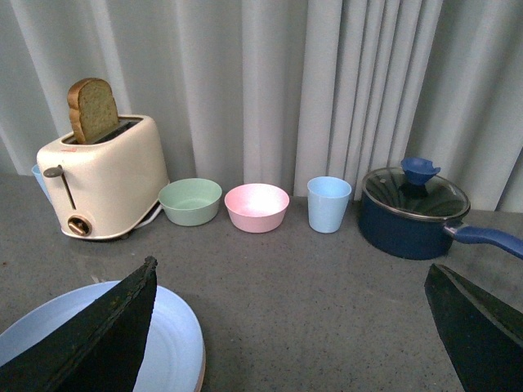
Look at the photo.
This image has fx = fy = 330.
(1) Tell me the along-axis distance from the gripper's tips to the dark blue lidded pot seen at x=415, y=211. [centimetres] Tell me briefly.
Solution: Around 33.6 cm forward.
(2) Move the jaws to point at the light blue plate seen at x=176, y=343: how far each way (centimetres)? Tell me briefly.
Solution: 10.4 cm left and 25.2 cm down.
(3) Operator check: the dark blue lidded pot left or right of TCP? Tell me briefly.
Solution: Right!
(4) How far ahead along the tool axis is the light blue plate from the TCP (centimetres)? Tell me briefly.
Solution: Approximately 15.8 cm.
